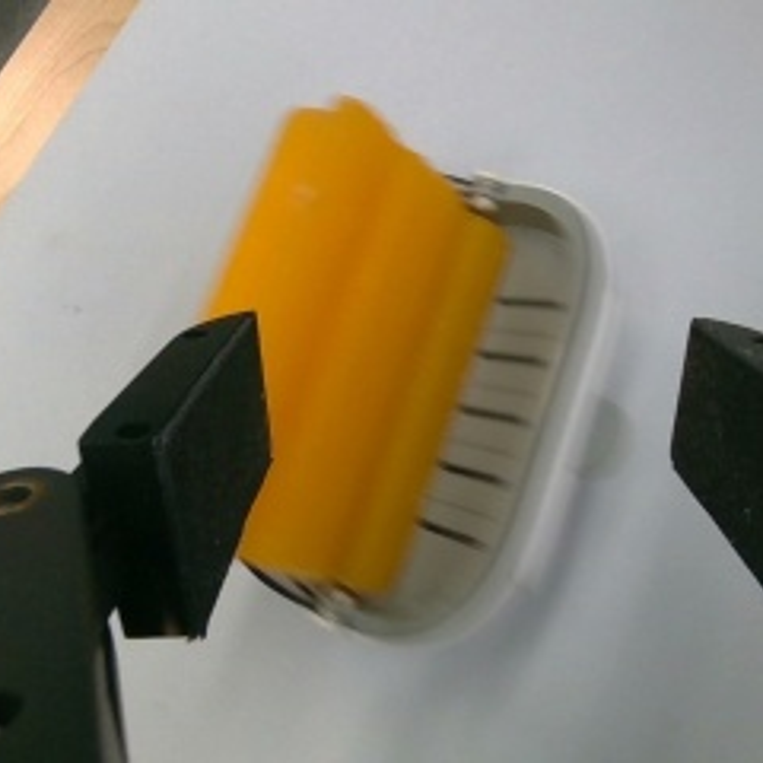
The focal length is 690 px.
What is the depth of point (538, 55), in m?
0.259
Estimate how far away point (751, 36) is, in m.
0.248
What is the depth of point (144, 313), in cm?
25.4
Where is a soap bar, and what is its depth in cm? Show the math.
Pixel: (367, 259)
Edges: (260, 569), (401, 146)
Apparent size = √((401 − 260)² + (569 − 146)²) = 446 px
Real size ≈ 11.9 cm
Depth = focal length × real size / apparent size = 690 × 11.9 / 446 = 18.4 cm
